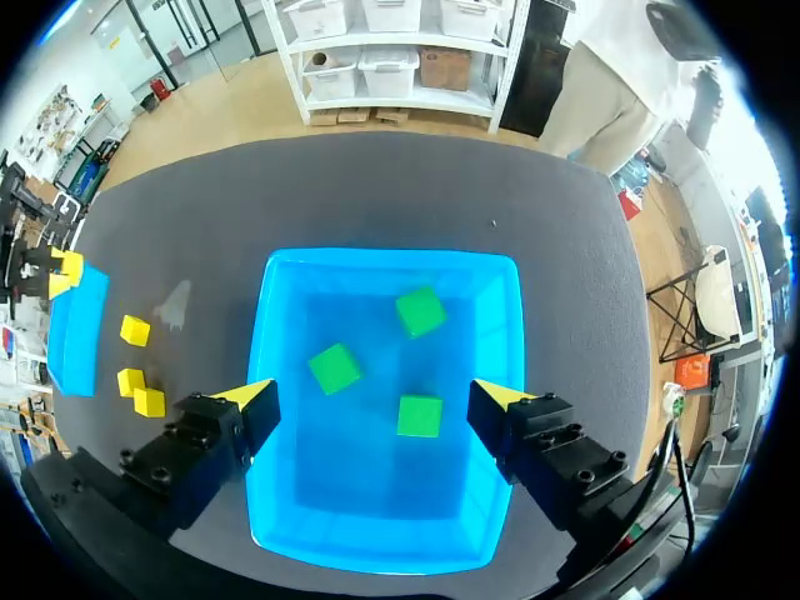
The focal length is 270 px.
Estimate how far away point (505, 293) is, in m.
0.16
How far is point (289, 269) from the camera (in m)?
0.18
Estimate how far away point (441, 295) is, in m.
0.22
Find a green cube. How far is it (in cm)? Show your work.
Location: (334, 368)
Edge pixels: (324, 351), (346, 387)
Size in pixels = sqrt((346 - 324)^2 + (387 - 351)^2) = 42 px
Physical size ≈ 3.1 cm
Distance from the camera = focal length * physical size / size in pixels = 270 * 3.1 / 42 = 19.9 cm
